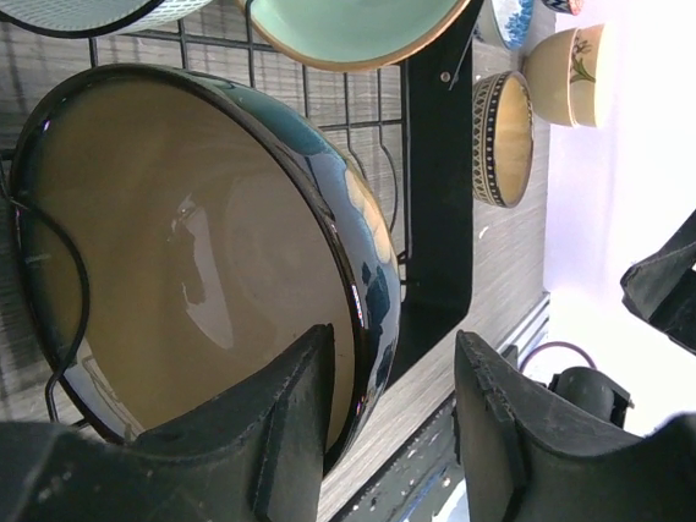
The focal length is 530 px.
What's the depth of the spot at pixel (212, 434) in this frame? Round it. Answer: About 7 centimetres
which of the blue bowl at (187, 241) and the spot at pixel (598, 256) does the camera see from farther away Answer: The spot at pixel (598, 256)
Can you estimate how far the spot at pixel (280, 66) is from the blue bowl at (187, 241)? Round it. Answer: About 13 centimetres
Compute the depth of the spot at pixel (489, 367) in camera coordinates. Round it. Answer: About 10 centimetres
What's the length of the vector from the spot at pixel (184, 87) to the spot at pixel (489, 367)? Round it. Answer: About 9 centimetres
